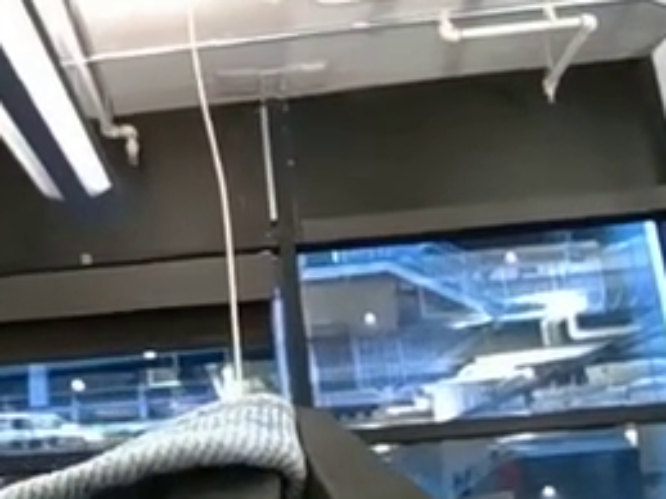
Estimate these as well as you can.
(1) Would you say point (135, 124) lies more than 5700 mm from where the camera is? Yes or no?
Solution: No
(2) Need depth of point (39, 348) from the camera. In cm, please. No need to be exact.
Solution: 345
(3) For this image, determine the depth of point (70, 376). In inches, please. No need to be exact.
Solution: 135
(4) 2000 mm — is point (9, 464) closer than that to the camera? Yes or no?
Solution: No
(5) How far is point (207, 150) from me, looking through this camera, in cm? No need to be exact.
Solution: 376
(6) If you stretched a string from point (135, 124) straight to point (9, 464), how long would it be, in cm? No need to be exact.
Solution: 161
